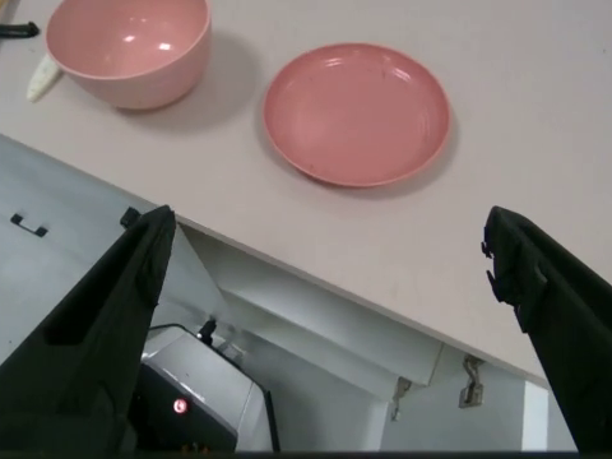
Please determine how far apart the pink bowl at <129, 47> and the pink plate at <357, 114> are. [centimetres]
Just about 23.9 centimetres.

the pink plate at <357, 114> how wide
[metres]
0.164 metres

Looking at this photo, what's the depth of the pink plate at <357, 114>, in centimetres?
That's 39.2 centimetres.

